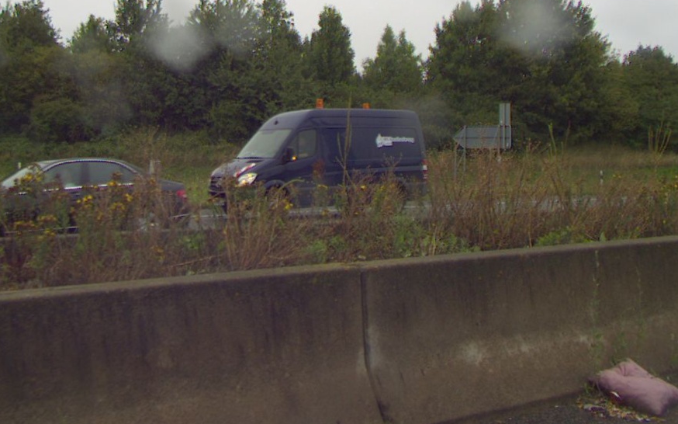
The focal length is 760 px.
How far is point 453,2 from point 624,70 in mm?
13051

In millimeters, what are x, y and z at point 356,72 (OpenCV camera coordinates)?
(1233, -10027, 57733)

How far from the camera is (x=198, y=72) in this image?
169 ft

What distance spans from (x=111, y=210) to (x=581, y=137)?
182ft

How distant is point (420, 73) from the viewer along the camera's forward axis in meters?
57.3

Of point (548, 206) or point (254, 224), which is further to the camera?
point (548, 206)

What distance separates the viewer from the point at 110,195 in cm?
381

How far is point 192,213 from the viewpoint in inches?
179

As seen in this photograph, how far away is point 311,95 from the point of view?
52986mm

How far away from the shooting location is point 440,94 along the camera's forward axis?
5515cm

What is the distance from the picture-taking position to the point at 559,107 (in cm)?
5459

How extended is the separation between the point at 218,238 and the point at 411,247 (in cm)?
129

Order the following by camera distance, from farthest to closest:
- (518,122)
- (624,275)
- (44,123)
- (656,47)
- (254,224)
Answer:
1. (656,47)
2. (518,122)
3. (44,123)
4. (624,275)
5. (254,224)

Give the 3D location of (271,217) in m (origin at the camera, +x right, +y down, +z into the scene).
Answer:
(-0.42, 0.04, 4.76)

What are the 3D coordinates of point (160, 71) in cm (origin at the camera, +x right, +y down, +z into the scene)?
(-1204, -909, 5016)

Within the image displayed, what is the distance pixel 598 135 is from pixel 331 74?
18864 mm

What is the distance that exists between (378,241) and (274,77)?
46.9 meters

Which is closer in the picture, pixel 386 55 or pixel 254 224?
pixel 254 224

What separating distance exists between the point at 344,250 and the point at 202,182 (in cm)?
107

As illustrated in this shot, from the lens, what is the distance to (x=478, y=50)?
55.2m

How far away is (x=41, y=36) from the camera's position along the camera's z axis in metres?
55.9

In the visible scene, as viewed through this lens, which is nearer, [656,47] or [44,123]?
[44,123]

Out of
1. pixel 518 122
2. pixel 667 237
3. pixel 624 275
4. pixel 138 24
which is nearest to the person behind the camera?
pixel 624 275
